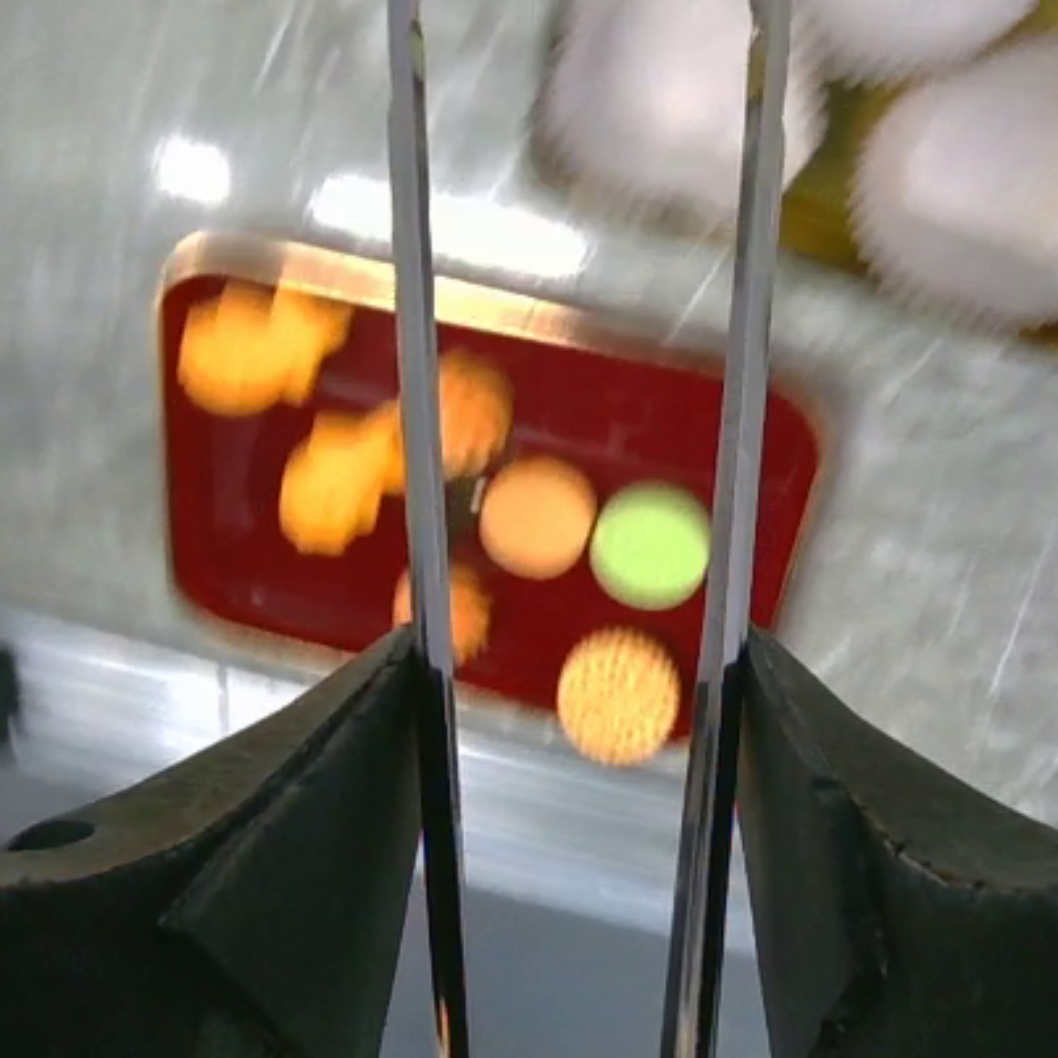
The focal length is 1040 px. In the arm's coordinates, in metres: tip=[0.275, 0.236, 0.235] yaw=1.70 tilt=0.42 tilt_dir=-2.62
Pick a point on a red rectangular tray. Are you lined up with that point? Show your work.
Red rectangular tray: at (630, 414)
Spot straight below the gripper: (719, 264)
Gap right in the image: about -0.029 m
Gap up in the image: about -0.054 m
Image right, in the arm's axes = (cos(yaw), sin(yaw)) = (cos(1.70), sin(1.70)) = (-0.129, 0.992)
Image up, in the arm's axes = (-sin(yaw), cos(yaw)) = (-0.992, -0.129)
Move = gap right * image right + gap up * image up = -0.029 * (-0.129, 0.992) + (-0.054) * (-0.992, -0.129) = (0.057, -0.022) m
Goal = tip + move = (0.275, 0.236) + (0.057, -0.022) = (0.332, 0.214) m
Length of the move = sqrt(0.057^2 + (-0.022)^2) = 0.061 m
Lined up (within 0.02 m)? 0.061 >= 0.02, so no
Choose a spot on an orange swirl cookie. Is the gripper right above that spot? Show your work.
Orange swirl cookie: at (256, 348)
Spot straight below the gripper: (719, 264)
Gap right in the image: about -0.159 m
Gap up in the image: about -0.031 m
Image right, in the arm's axes = (cos(yaw), sin(yaw)) = (cos(1.70), sin(1.70)) = (-0.129, 0.992)
Image up, in the arm's axes = (-sin(yaw), cos(yaw)) = (-0.992, -0.129)
Move = gap right * image right + gap up * image up = -0.159 * (-0.129, 0.992) + (-0.031) * (-0.992, -0.129) = (0.051, -0.154) m
Goal = tip + move = (0.275, 0.236) + (0.051, -0.154) = (0.326, 0.082) m
Length of the move = sqrt(0.051^2 + (-0.154)^2) = 0.162 m
Lined up (within 0.02 m)? 0.162 >= 0.02, so no
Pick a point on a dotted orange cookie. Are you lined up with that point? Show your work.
Dotted orange cookie: at (617, 685)
Spot straight below the gripper: (719, 264)
Gap right in the image: about -0.031 m
Gap up in the image: about -0.163 m
Image right, in the arm's axes = (cos(yaw), sin(yaw)) = (cos(1.70), sin(1.70)) = (-0.129, 0.992)
Image up, in the arm's axes = (-sin(yaw), cos(yaw)) = (-0.992, -0.129)
Move = gap right * image right + gap up * image up = -0.031 * (-0.129, 0.992) + (-0.163) * (-0.992, -0.129) = (0.166, -0.010) m
Goal = tip + move = (0.275, 0.236) + (0.166, -0.010) = (0.441, 0.226) m
Length of the move = sqrt(0.166^2 + (-0.010)^2) = 0.166 m
Lined up (within 0.02 m)? 0.166 >= 0.02, so no
